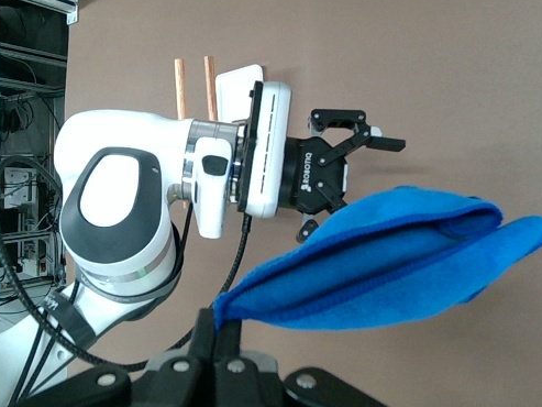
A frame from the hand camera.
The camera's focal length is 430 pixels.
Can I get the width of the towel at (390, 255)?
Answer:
5.8 cm
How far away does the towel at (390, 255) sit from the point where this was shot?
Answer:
18.8 cm
